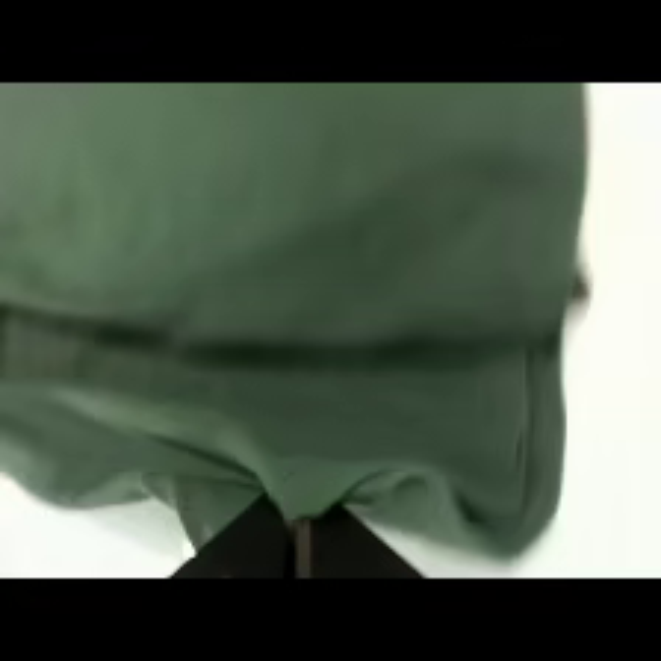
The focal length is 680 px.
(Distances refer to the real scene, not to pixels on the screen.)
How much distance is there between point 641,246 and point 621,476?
7.2 centimetres

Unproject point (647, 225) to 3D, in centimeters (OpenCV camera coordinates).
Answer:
(10.0, -3.9, 18.8)

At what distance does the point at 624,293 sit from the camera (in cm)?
19.6

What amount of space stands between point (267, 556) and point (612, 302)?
0.423ft

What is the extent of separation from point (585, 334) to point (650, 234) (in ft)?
0.11

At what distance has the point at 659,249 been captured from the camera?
0.615ft

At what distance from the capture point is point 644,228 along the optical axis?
7.41 inches

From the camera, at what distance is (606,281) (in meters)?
0.20

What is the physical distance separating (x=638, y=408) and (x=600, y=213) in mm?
59

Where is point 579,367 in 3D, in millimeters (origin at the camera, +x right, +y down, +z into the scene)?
(91, 0, 210)

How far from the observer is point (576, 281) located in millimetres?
204

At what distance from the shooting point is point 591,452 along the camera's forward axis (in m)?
0.21

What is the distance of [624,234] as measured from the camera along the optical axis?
0.19m

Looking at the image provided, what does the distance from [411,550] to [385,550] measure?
11.9 cm

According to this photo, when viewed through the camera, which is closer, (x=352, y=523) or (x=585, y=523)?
(x=352, y=523)

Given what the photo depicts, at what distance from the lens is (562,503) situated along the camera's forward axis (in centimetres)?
22.8

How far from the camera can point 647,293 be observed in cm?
19.2

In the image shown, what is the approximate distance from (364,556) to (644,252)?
0.12 m

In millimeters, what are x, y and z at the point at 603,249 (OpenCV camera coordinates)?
(92, -34, 196)
